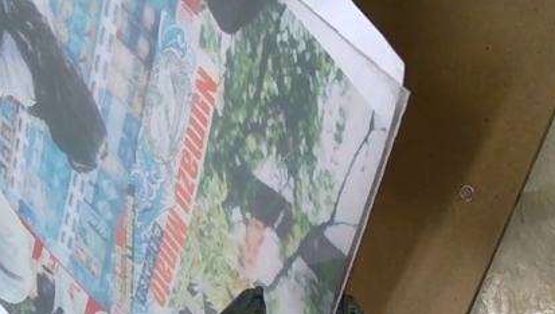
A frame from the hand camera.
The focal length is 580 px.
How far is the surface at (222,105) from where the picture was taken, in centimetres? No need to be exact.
~21 centimetres.
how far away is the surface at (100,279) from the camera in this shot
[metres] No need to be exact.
~0.29 metres.
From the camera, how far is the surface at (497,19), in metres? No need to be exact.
~0.15 metres.
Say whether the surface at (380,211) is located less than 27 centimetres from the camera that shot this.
Yes.
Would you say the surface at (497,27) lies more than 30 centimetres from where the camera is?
No.
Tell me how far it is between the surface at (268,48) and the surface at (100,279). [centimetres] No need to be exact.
~16 centimetres.
